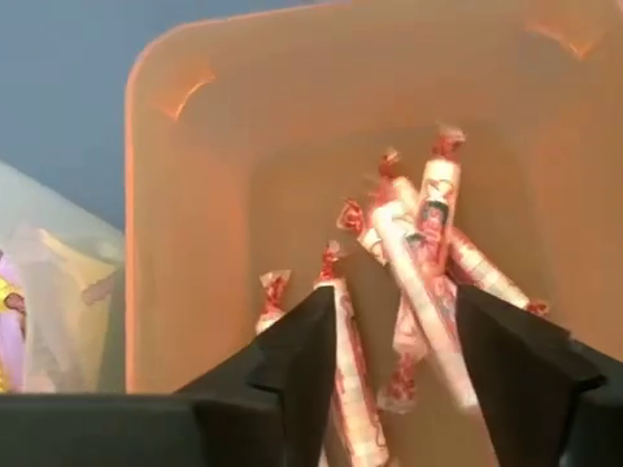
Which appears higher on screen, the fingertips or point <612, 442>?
the fingertips
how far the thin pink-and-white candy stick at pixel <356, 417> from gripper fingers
4.8 cm
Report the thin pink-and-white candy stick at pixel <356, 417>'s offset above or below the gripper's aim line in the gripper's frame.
down by 4.6 cm
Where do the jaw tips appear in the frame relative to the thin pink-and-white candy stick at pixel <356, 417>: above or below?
above
